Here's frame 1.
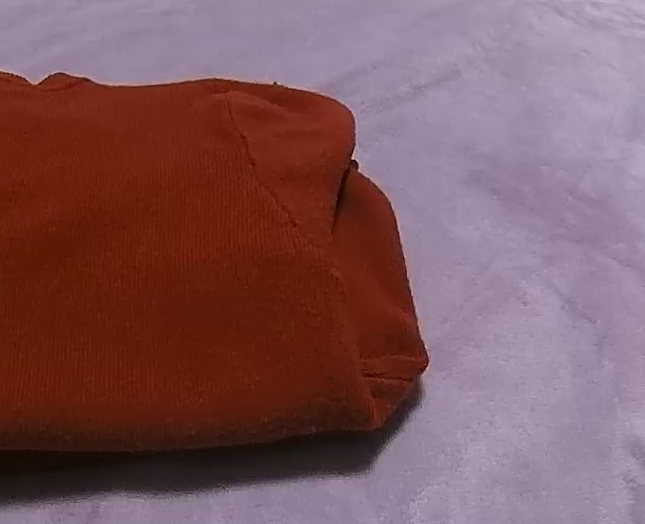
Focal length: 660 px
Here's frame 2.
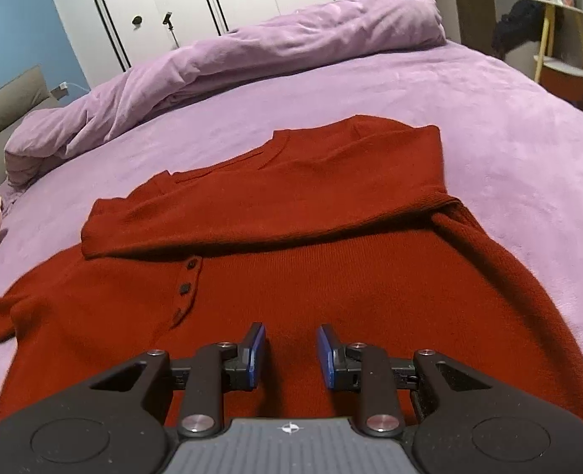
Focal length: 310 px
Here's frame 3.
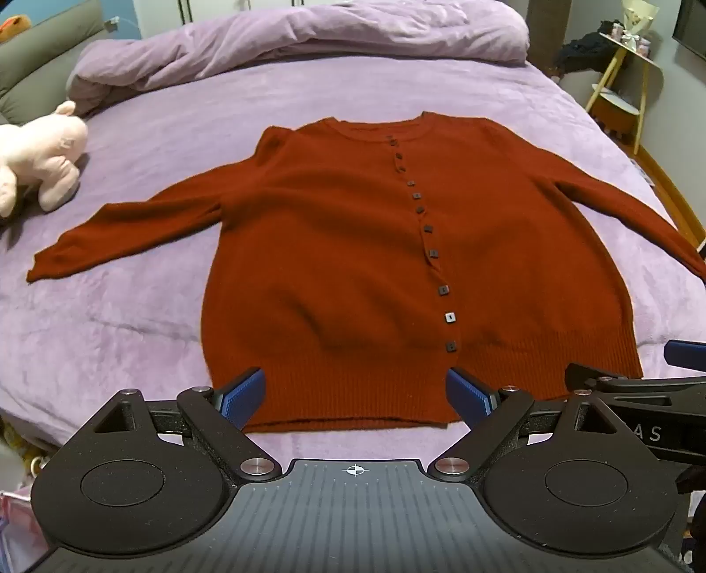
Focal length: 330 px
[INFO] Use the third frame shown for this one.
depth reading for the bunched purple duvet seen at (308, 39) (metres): 0.75
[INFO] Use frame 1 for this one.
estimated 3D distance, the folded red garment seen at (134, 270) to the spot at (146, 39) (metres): 0.28
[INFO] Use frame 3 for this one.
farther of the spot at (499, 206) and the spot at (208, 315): spot at (499, 206)
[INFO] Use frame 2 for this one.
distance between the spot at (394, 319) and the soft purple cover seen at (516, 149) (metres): 0.25
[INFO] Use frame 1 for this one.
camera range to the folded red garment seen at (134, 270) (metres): 0.26
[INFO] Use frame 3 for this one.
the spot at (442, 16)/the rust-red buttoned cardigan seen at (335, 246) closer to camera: rust-red buttoned cardigan seen at (335, 246)
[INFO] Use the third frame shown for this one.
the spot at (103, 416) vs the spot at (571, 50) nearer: spot at (103, 416)
